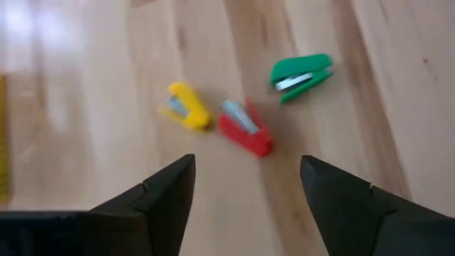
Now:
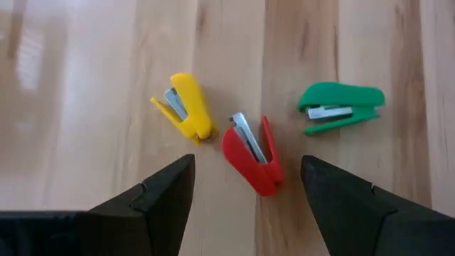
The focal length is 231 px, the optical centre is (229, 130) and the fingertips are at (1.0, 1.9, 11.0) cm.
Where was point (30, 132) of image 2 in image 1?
[72, 161]
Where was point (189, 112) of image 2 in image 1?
[188, 110]
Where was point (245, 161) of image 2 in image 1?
[240, 135]
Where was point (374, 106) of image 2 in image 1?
[325, 67]
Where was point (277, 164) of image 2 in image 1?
[266, 130]
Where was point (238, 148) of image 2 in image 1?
[232, 127]
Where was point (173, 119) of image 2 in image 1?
[177, 118]
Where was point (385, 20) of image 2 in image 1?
out of view
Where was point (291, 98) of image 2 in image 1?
[264, 78]
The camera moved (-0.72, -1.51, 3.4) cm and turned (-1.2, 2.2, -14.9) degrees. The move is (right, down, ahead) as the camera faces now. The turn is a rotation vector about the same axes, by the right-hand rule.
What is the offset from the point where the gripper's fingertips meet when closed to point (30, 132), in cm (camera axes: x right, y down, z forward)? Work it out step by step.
In image 1: (72, 161)
Lens distortion: small
With the camera's turn undone = (72, 161) rotated by (1.2, -2.2, 14.9) degrees = (57, 113)
Parallax in x = 57 - 30 = 27 px
Pixels from centre = 57 - 229 = -172 px
Depth = (focal length × move right - pixels from centre × move ahead) / parallax = (231 × (-0.72) - (-172) × 3.4) / 27 = (-166.32 - (-584.8)) / 27 = 418.48 / 27 = 15.5 cm
Right of the camera ≈ -13.5 cm
Down from the camera ≈ 0.2 cm
From the fingertips = (right, down, depth) - fingertips = (-13.5, 0.2, 15.5) - (1.0, 1.9, 11.0) = (-14.5, -1.7, 4.5) cm
Between the fingers? no
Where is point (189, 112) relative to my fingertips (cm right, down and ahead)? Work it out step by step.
In image 1: (188, 110)
Lens distortion: small
With the camera's turn undone = (188, 110) rotated by (1.2, -2.2, 14.9) degrees = (186, 94)
Parallax in y = 94 - 112 = -18 px
Pixels from centre = 94 - 130 = -36 px
Depth = (focal length × move down - pixels from centre × move ahead) / parallax = (231 × (-1.51) - (-36) × 3.4) / (-18) = (-348.81 - (-122.4)) / (-18) = -226.41 / (-18) = 12.6 cm
Right of the camera = (x - centre x) × depth / focal length = (189 - 229) × 12.6 / 231 = -2.2 cm
Down from the camera = (y - centre y) × depth / focal length = (112 - 130) × 12.6 / 231 = -1.0 cm
From the fingertips = (right, down, depth) - fingertips = (-2.2, -1.0, 12.6) - (1.0, 1.9, 11.0) = (-3.2, -2.9, 1.6) cm
Between the fingers? no
